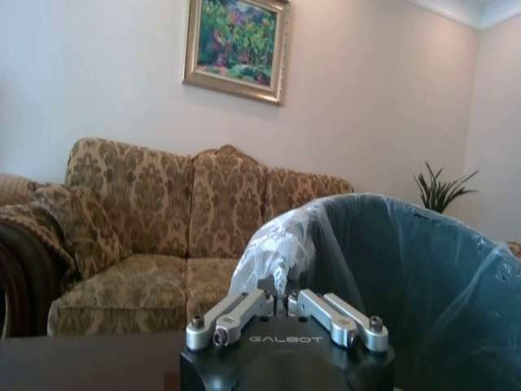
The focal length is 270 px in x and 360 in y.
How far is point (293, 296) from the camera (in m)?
0.186
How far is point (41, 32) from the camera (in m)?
1.785
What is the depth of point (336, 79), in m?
2.421
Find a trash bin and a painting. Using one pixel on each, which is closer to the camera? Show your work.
Trash bin: at (413, 268), depth ~ 27.1 cm
Painting: at (238, 37), depth ~ 214.0 cm
Comparison: 27.1 < 214.0
Closer to the camera: trash bin
